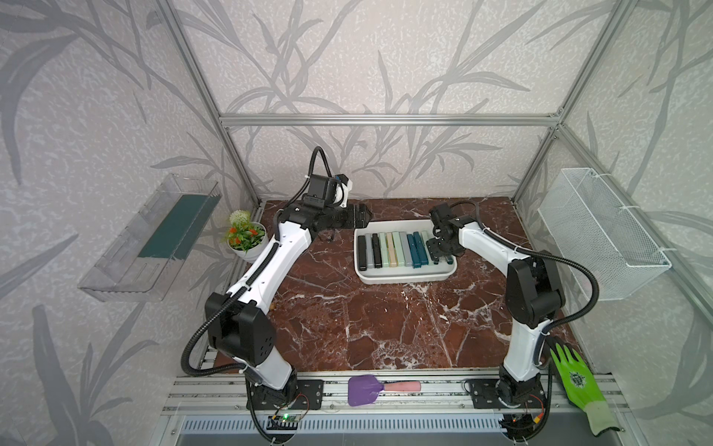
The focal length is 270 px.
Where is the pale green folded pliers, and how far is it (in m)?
(396, 236), 1.060 m
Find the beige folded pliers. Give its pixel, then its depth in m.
(393, 261), 0.991 m
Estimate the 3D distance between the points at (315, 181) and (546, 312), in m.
0.54
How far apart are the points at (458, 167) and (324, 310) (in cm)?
77.6
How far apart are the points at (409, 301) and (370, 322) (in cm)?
15.0
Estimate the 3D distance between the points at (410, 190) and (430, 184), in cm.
9.6
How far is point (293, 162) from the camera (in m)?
1.12
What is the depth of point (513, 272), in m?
0.52
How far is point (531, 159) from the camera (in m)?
1.11
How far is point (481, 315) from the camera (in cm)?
89.8
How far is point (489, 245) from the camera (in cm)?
60.8
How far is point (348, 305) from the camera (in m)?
0.92
